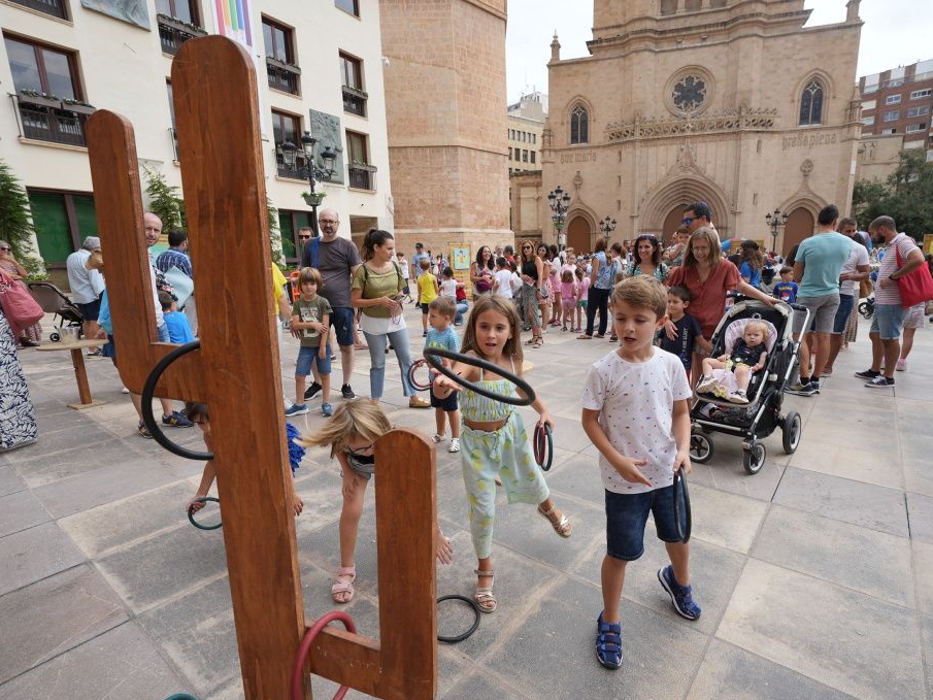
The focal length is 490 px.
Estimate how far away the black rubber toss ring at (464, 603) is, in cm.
226.8
